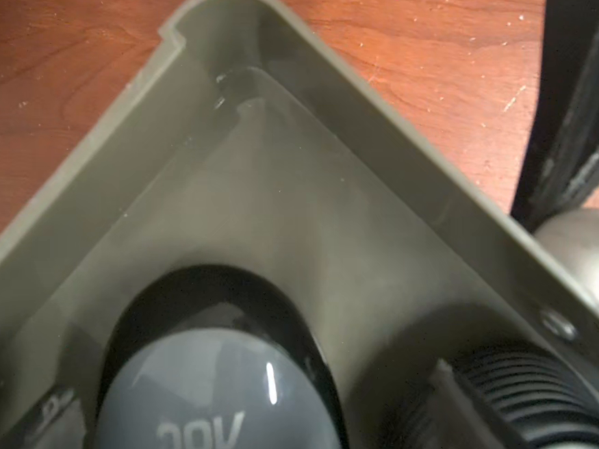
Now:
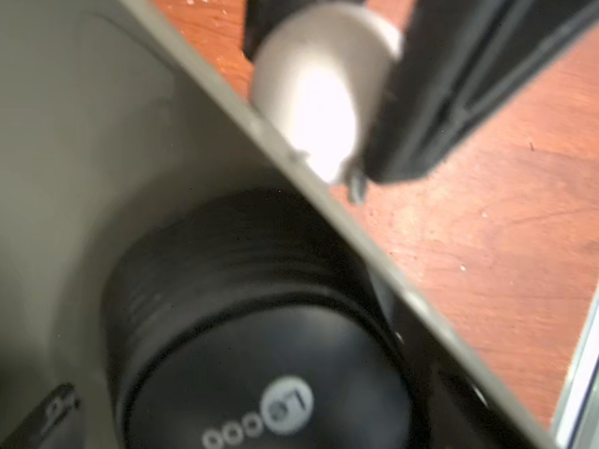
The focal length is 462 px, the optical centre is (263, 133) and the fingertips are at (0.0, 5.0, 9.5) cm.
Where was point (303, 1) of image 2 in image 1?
[561, 203]
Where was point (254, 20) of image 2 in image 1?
[528, 215]
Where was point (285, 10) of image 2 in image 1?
[551, 211]
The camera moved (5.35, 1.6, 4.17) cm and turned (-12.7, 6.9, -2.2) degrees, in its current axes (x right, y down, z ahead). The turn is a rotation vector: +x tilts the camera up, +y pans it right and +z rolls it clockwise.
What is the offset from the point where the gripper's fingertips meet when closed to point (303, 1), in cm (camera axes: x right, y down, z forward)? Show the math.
In image 1: (561, 203)
Lens distortion: small
Corrected for the turn = (561, 203) rotated by (12.7, -6.9, 2.2) degrees = (484, 108)
Parallax in x = 484 - 303 = 181 px
Pixels from centre = 484 - 263 = 221 px
Depth = (focal length * move right - pixels from centre * move ahead) / parallax = (462 * 5.35 - 221 * 4.17) / 181 = (2471.7 - 921.57) / 181 = 1550.13 / 181 = 8.6 cm
Right of the camera: about 0.8 cm
Down from the camera: about -2.3 cm
From the fingertips = (right, down, depth) - fingertips = (0.8, -2.3, 8.6) - (0.0, 5.0, 9.5) = (0.8, -7.3, -0.9) cm
Is that point where the fingertips would close? no
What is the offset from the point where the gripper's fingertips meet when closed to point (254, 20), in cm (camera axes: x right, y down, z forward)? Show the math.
In image 1: (528, 215)
Lens distortion: small
Corrected for the turn = (528, 215) rotated by (12.7, -6.9, 2.2) degrees = (454, 118)
Parallax in x = 454 - 254 = 200 px
Pixels from centre = 454 - 263 = 191 px
Depth = (focal length * move right - pixels from centre * move ahead) / parallax = (462 * 5.35 - 191 * 4.17) / 200 = (2471.7 - 796.47) / 200 = 1675.23 / 200 = 8.4 cm
Right of the camera = (x - centre x) * depth / focal length = (254 - 263) * 8.4 / 462 = -0.2 cm
Down from the camera = (y - centre y) * depth / focal length = (20 - 133) * 8.4 / 462 = -2.1 cm
From the fingertips = (right, down, depth) - fingertips = (-0.2, -2.1, 8.4) - (0.0, 5.0, 9.5) = (-0.2, -7.1, -1.1) cm
Is that point where the fingertips would close? no
